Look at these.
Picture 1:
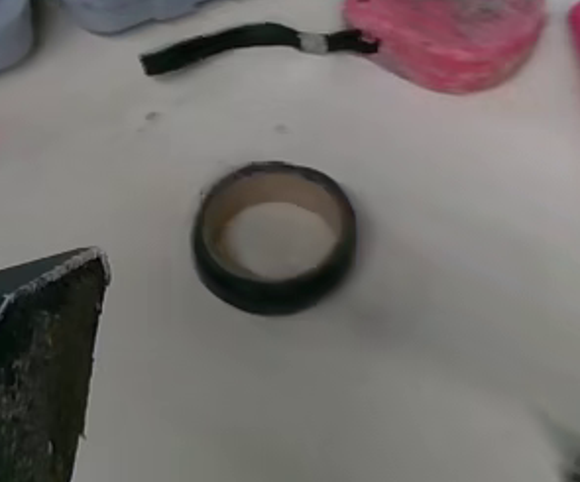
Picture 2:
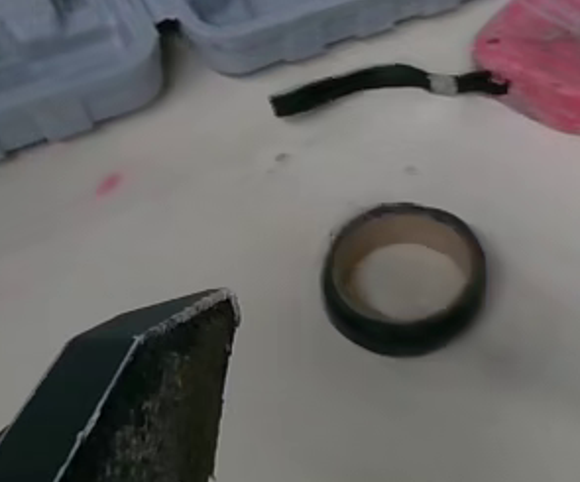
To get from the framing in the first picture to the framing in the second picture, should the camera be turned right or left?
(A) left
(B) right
A
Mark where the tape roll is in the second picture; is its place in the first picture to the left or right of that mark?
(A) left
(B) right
A
